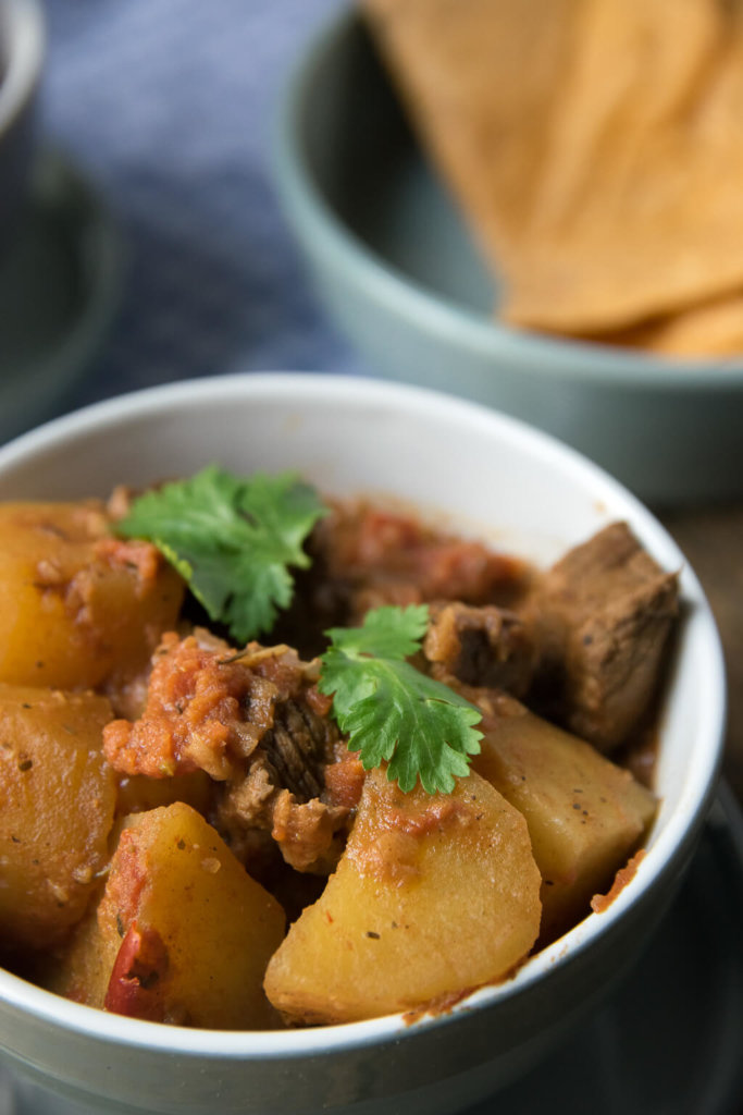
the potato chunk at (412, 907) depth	10.5 in
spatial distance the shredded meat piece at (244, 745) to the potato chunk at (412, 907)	1.4 in
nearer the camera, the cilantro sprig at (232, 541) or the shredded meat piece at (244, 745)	The shredded meat piece
